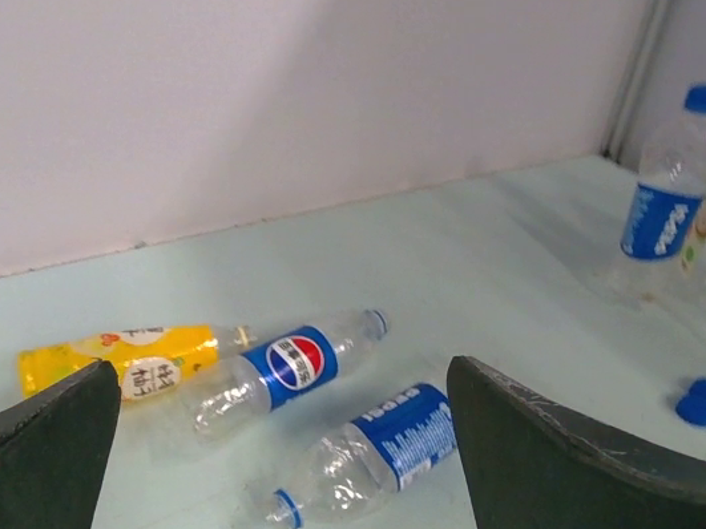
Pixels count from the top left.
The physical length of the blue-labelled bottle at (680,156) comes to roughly 9.4 inches.
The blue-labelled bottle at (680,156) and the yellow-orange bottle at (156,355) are 20.2 inches apart.
